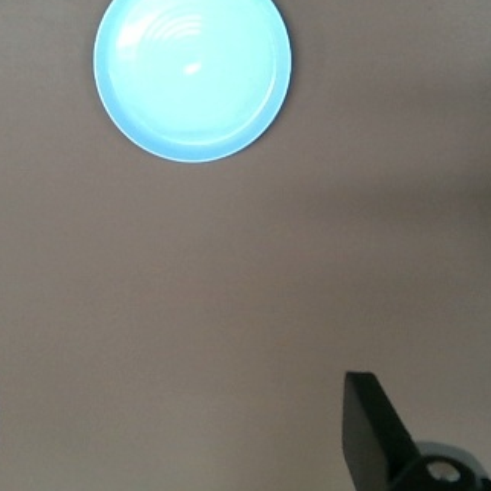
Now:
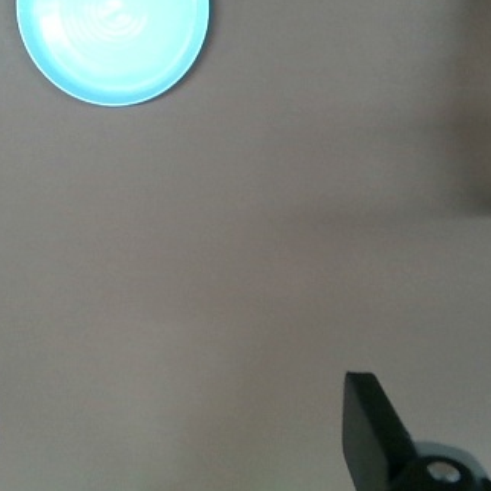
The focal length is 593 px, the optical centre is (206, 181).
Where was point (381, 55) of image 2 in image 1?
[467, 119]
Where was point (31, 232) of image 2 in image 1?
[97, 278]
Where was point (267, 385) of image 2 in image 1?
[327, 442]
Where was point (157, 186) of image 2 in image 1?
[226, 241]
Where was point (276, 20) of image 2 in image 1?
[359, 79]
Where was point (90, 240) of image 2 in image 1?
[156, 289]
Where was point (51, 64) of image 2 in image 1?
[125, 116]
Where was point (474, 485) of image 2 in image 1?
on the gripper
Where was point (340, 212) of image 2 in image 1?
[413, 276]
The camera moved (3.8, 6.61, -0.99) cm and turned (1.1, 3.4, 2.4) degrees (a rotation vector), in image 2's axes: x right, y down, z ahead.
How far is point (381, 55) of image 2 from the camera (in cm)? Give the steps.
Same point in image 1: (467, 119)
Lens distortion: small
Without the rotation = (467, 119) rotated by (-1.1, -3.4, -2.4) degrees = (423, 122)
Parallax in y = 122 - 55 = 67 px
Pixels from centre = 122 - 181 = -59 px
Depth = (focal length · move down - pixels from centre · move ahead) / parallax = (593 · 6.61 - (-59) · (-0.99)) / 67 = (3919.73 - 58.41) / 67 = 3861.32 / 67 = 57.6 cm
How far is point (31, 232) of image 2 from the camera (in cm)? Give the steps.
Same point in image 1: (97, 278)
Lens distortion: small
Without the rotation = (97, 278) rotated by (-1.1, -3.4, -2.4) degrees = (64, 296)
Parallax in y = 296 - 232 = 64 px
Pixels from centre = 296 - 181 = 115 px
Depth = (focal length · move down - pixels from centre · move ahead) / parallax = (593 · 6.61 - 115 · (-0.99)) / 64 = (3919.73 - (-113.85)) / 64 = 4033.58 / 64 = 63.0 cm
